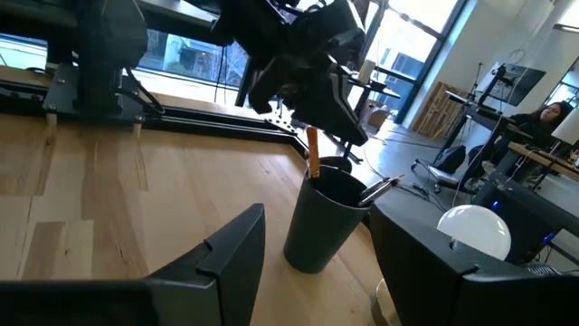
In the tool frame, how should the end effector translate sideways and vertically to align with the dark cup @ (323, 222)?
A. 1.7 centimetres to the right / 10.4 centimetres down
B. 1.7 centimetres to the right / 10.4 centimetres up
A
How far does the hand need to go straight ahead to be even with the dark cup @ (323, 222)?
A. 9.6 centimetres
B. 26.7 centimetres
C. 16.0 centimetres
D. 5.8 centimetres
C
